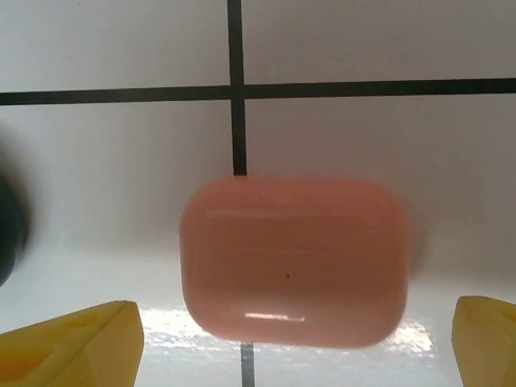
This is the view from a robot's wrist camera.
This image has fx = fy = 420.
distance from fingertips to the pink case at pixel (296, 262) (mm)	14
